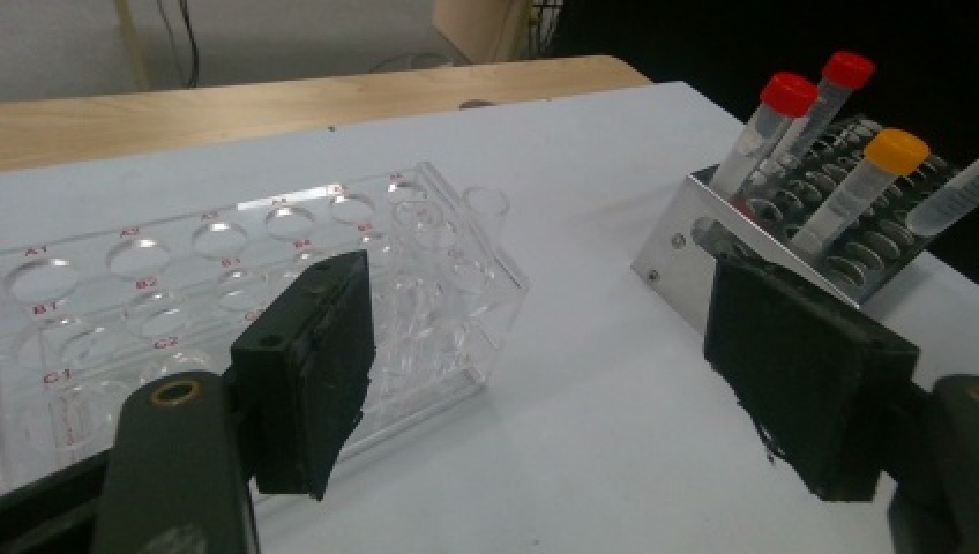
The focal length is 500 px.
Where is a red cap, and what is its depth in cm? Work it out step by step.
Pixel: (790, 91)
Endpoints: (769, 83), (812, 105)
Apparent size = sqrt((812 - 769)**2 + (105 - 83)**2) = 48 px
True size ~ 2.1 cm
Depth = focal length * true size / apparent size = 500 * 2.1 / 48 = 21.9 cm
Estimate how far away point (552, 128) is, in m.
0.415
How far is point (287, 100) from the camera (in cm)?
39.4
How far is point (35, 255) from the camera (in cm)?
15.0
